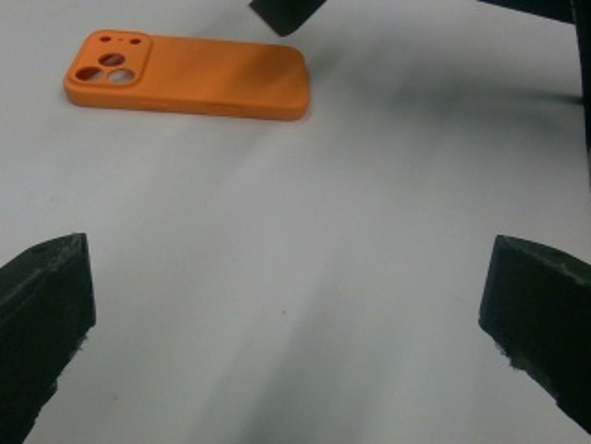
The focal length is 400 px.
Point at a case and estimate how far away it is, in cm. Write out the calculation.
Position in the image: (189, 76)
Edges: (71, 66), (307, 82)
Size in pixels = √((307 - 71)² + (82 - 66)²) = 237 px
Physical size ≈ 15.0 cm
Depth = focal length × physical size / size in pixels = 400 × 15.0 / 237 = 25.3 cm
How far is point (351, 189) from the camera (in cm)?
22.2
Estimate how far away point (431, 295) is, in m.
0.18
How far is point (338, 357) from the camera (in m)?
0.16
